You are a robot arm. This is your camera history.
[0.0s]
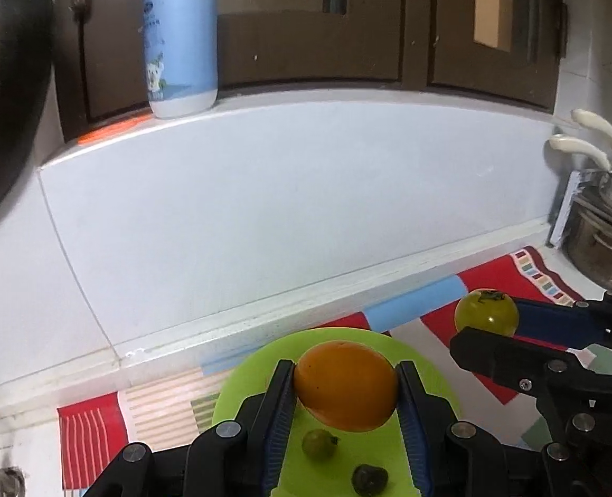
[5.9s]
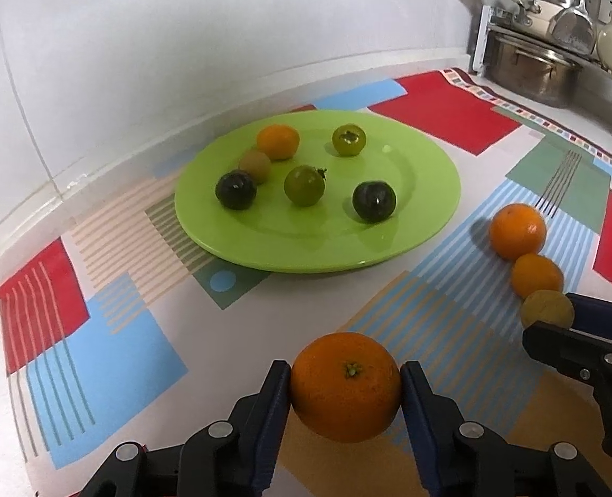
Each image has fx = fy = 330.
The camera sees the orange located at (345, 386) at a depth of 0.094 meters.
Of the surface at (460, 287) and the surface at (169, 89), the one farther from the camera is the surface at (169, 89).
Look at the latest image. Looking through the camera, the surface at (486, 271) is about 0.178 meters away.
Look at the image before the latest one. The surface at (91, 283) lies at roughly 0.233 meters from the camera.
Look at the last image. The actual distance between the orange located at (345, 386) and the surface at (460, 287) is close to 0.111 meters.
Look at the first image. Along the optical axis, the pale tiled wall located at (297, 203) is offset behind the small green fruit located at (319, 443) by 0.070 meters.
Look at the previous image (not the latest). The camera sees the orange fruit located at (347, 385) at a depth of 0.092 meters.
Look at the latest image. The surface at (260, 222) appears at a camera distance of 0.214 meters.
